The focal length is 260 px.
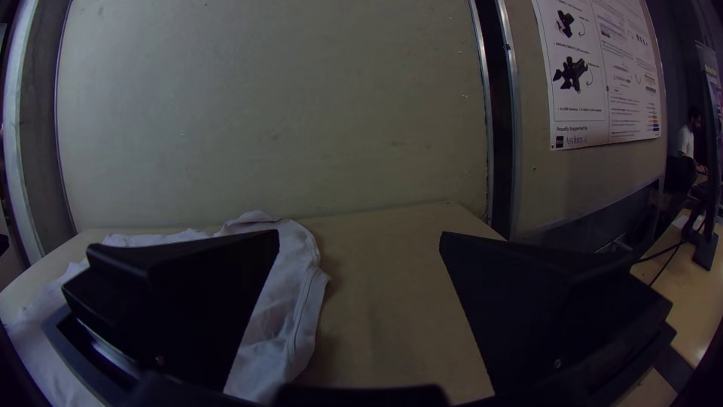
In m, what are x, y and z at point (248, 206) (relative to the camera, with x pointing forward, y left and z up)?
(0.563, 0.262, -0.082)

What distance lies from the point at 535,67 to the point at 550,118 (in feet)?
0.48

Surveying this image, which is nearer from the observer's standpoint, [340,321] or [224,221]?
[340,321]

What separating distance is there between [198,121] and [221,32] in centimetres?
22.2

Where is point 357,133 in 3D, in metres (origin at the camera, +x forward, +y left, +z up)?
(0.548, 0.006, 0.083)

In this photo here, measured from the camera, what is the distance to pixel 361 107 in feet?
1.77

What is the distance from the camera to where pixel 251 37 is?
1.616 ft

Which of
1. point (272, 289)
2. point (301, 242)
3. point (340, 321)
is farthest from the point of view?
point (301, 242)

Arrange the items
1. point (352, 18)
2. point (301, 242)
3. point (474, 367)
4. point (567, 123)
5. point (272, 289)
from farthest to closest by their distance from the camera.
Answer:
point (567, 123), point (352, 18), point (301, 242), point (272, 289), point (474, 367)

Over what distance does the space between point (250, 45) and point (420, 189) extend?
51.1cm

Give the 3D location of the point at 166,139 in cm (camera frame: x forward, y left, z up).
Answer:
(51.9, 49.3, 8.4)

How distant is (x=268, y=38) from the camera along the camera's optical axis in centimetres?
49.6

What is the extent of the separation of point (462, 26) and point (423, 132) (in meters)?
0.28

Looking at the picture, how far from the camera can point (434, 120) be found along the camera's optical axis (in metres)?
0.55

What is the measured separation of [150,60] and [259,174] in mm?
459

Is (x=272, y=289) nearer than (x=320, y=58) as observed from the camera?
Yes

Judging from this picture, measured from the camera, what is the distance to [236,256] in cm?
7.3

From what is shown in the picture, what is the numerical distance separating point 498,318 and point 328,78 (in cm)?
53.2

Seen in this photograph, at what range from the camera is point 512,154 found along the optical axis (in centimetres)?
57.7

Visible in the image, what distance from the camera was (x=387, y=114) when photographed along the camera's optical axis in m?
0.55

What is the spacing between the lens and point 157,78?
48.6cm

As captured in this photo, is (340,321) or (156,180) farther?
(156,180)

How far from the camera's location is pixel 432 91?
0.54m
